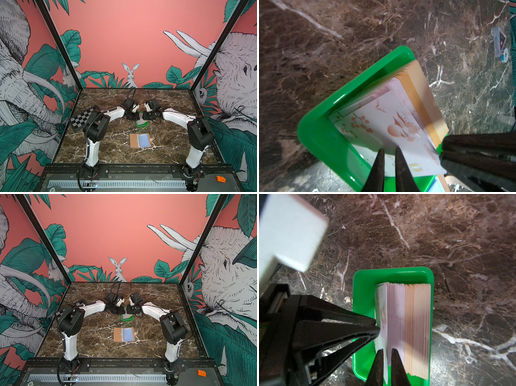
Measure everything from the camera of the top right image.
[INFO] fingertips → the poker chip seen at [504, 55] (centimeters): 43.1
